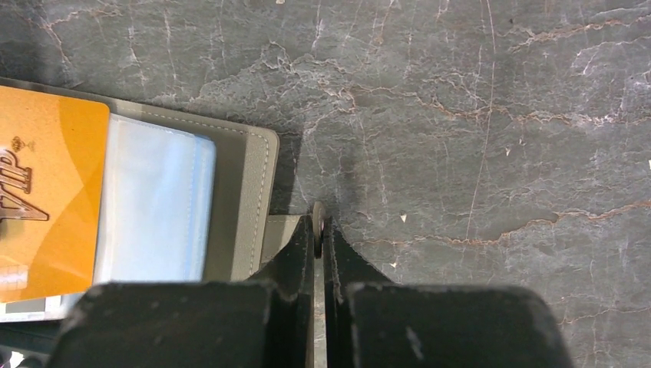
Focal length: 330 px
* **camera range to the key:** no key in this image
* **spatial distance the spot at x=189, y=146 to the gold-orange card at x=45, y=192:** 5.6 cm
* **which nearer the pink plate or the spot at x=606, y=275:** not found
